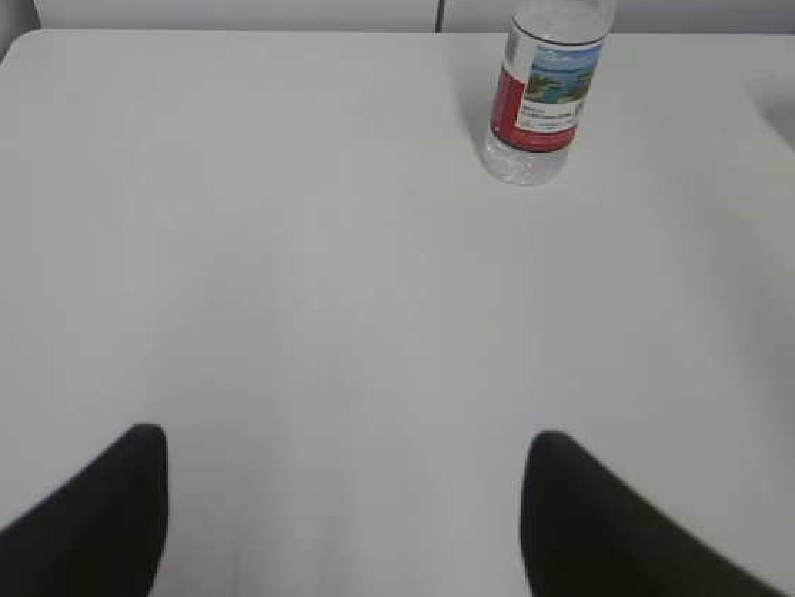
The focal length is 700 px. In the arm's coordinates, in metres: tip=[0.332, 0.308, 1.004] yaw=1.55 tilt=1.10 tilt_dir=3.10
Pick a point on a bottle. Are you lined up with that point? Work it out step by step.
Bottle: at (560, 30)
Going straight down, the gripper lands: below the picture
Offset right in the picture ≈ 0.145 m
Offset up in the picture ≈ 0.386 m
Picture right, in the arm's axes = (cos(yaw), sin(yaw)) = (cos(1.55), sin(1.55)) = (0.021, 1.000)
Picture up, in the arm's axes = (-sin(yaw), cos(yaw)) = (-1.000, 0.021)
Move = offset right * picture right + offset up * picture up = 0.145 * (0.021, 1.000) + 0.386 * (-1.000, 0.021) = (-0.383, 0.153) m
New position = tip + move = (0.332, 0.308) + (-0.383, 0.153) = (-0.051, 0.461) m
Length of the move = sqrt((-0.383)^2 + 0.153^2) = 0.412 m
Lined up (within 0.02 m)? 0.412 >= 0.02, so no
